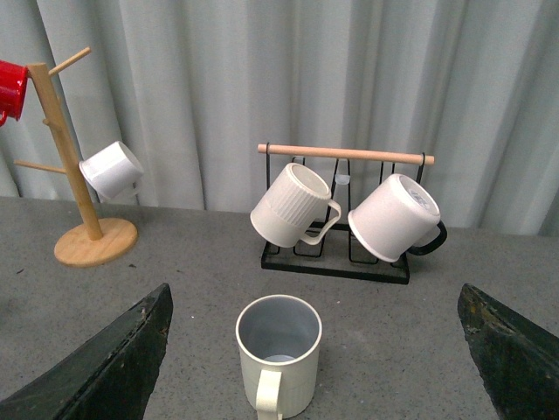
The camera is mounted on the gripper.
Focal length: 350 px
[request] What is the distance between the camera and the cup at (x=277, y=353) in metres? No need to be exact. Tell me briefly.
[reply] Depth: 0.41 metres.
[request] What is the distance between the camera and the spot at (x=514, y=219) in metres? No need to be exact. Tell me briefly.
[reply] Depth: 0.65 metres.
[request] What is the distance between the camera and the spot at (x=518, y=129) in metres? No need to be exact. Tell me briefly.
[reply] Depth: 0.59 metres.
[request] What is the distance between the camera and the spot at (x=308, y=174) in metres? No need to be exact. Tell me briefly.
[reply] Depth: 0.49 metres.
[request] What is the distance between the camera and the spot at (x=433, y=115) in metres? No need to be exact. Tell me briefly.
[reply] Depth: 0.59 metres.
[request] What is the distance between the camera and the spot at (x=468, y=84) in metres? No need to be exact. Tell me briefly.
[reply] Depth: 0.56 metres.
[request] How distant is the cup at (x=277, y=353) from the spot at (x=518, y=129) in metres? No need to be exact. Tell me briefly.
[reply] Close to 0.55 metres.
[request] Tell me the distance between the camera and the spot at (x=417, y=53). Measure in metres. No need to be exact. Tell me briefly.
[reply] 0.52 metres from the camera.
